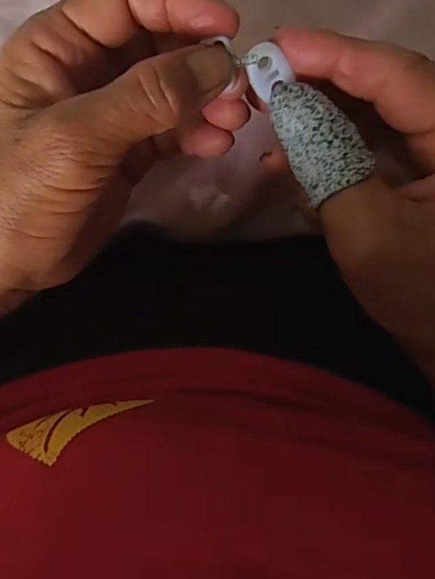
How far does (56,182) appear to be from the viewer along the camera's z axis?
0.163m

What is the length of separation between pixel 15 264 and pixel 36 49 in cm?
7.4

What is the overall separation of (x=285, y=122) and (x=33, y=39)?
0.091m

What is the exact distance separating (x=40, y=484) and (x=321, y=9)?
9.41 inches

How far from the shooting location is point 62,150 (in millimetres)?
160

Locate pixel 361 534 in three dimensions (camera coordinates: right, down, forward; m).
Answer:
(0.040, 0.069, 0.161)

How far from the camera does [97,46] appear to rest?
179 mm

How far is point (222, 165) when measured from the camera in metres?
0.257

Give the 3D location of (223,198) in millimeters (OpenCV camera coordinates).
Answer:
(2, -46, 263)

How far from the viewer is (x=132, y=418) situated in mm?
177

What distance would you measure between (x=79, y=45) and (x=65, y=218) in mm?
61

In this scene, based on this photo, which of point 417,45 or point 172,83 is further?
point 417,45

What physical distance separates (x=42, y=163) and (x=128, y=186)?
0.068 metres

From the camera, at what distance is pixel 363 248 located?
181 millimetres

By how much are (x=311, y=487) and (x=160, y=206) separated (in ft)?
0.470

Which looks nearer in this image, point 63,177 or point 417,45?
point 63,177

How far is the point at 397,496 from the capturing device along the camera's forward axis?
0.180 m

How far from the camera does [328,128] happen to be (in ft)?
0.578

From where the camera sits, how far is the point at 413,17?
0.849 feet

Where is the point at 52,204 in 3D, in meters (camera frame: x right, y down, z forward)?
(-0.053, -0.028, 0.167)

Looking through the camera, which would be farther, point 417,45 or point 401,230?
point 417,45
